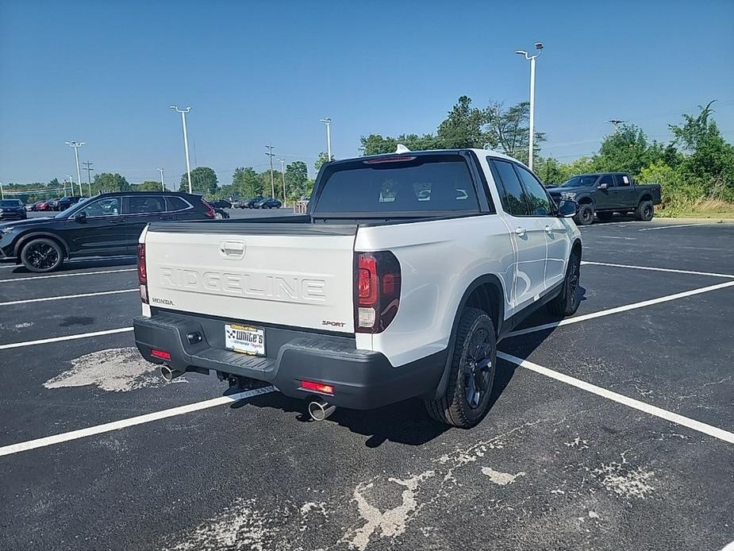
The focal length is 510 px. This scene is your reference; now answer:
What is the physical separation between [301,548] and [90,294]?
752cm

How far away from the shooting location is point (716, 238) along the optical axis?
48.8ft

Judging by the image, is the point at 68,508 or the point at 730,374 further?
the point at 730,374

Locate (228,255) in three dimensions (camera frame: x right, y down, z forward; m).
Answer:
(-0.84, -0.12, 3.07)

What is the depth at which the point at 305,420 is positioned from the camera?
145 inches

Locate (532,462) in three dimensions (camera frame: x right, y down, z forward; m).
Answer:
(0.99, 1.12, 3.02)

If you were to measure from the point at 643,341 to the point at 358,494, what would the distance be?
156 inches

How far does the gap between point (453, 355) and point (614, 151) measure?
1652 inches

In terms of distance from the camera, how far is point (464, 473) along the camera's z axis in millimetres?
2922

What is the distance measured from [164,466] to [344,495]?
1.15m

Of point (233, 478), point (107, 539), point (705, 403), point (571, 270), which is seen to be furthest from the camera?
point (571, 270)

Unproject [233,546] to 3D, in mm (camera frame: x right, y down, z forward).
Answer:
(-622, 1264, 2361)

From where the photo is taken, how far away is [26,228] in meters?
10.9

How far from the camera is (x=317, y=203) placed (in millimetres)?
4836

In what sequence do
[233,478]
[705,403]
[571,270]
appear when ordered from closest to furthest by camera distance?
[233,478]
[705,403]
[571,270]

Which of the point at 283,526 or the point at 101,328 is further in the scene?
the point at 101,328

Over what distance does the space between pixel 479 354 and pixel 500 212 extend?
1218 mm

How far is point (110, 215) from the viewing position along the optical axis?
1162cm

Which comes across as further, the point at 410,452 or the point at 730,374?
the point at 730,374

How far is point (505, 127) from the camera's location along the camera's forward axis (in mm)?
62438

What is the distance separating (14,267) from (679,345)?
13.8m

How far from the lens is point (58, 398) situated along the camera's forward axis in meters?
4.13

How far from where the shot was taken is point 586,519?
2494mm
